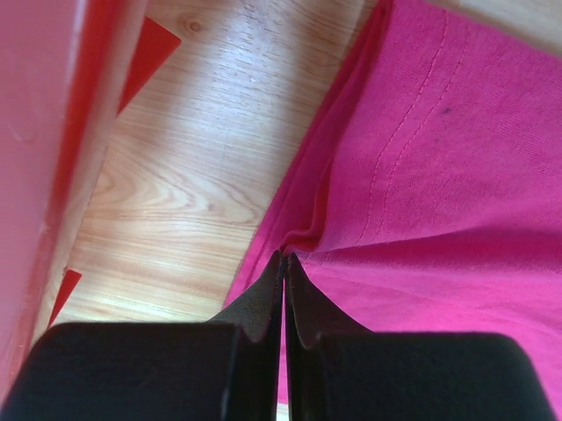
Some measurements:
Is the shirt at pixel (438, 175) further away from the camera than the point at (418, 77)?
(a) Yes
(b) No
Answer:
a
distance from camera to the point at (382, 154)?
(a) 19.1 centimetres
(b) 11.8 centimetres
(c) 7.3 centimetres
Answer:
b
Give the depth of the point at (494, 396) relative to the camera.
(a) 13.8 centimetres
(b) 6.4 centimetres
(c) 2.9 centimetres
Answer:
c
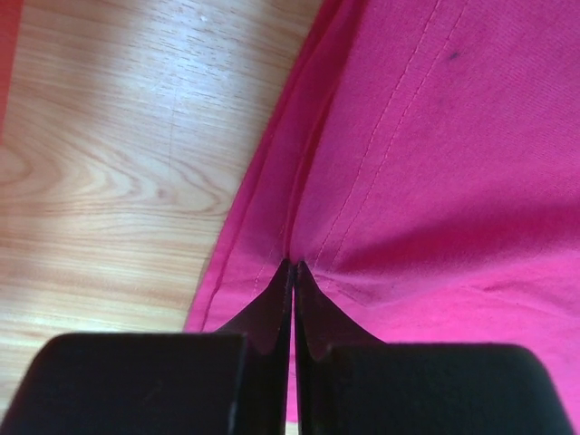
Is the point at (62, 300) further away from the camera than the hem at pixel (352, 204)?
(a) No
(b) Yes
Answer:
b
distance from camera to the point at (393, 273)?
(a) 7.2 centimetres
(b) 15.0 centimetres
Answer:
b
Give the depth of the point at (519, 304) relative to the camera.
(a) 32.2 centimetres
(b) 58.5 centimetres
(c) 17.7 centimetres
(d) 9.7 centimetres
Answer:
c
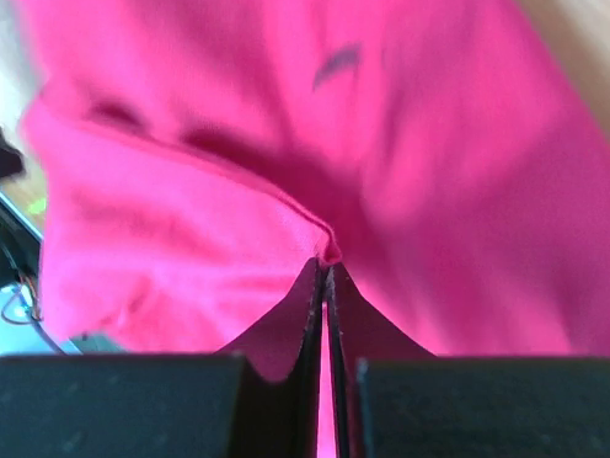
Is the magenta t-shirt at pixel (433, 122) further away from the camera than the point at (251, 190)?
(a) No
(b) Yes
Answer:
a
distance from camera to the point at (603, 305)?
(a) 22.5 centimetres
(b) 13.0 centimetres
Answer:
b
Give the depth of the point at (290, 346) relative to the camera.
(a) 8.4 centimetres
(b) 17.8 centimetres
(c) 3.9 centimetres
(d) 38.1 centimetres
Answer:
a
